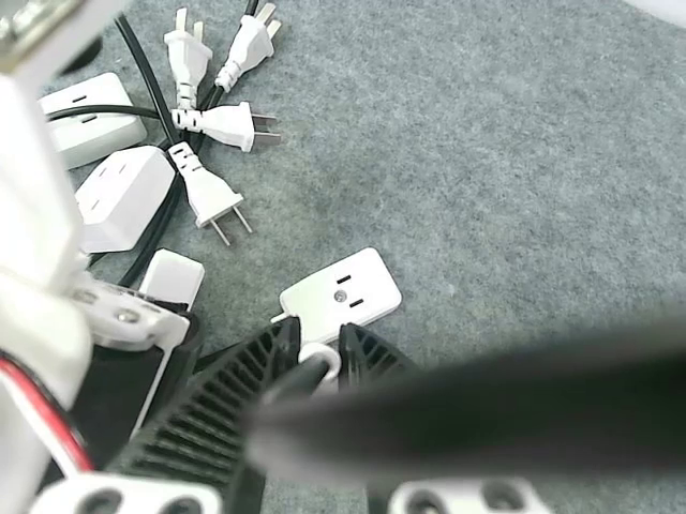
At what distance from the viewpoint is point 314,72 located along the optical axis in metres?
0.28

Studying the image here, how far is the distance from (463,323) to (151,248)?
0.16 m

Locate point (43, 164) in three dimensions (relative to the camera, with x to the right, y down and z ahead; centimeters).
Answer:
(-6.2, -1.8, 10.3)

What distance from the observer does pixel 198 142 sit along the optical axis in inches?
9.78

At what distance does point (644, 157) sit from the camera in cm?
29.4

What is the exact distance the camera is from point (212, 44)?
0.28 metres

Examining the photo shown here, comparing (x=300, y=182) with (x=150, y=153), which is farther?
(x=300, y=182)

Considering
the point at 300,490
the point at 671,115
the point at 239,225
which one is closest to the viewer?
the point at 300,490

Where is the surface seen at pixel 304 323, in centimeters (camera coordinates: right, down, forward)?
(-1.5, 3.2, 21.4)

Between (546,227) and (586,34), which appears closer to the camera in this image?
(546,227)

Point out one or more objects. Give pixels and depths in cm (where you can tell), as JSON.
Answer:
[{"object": "white outlet socket", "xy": [340, 295], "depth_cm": 21.8}, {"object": "loose two-prong plug", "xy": [209, 193], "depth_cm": 22.9}, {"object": "white plug", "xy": [317, 359]}]

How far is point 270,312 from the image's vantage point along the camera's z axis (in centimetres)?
23.1

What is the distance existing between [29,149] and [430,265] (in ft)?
0.62

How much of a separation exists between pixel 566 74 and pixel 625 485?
0.23 m

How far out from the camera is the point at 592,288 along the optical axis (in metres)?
0.26

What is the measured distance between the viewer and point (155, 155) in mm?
219

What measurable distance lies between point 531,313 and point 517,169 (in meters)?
0.08

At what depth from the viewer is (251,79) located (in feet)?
0.90
